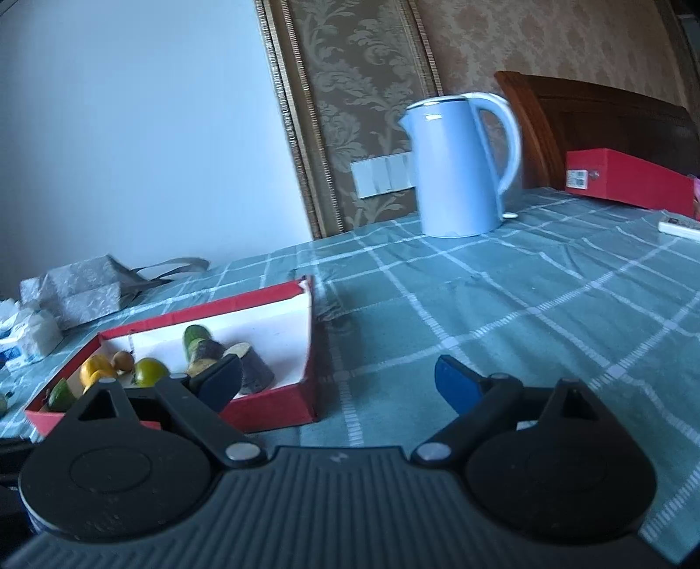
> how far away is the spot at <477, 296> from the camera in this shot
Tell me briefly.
That's 30.3 cm.
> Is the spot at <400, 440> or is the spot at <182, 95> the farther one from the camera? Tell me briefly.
The spot at <182, 95> is further away.
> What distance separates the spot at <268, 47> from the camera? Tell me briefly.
I'd estimate 61.9 cm.
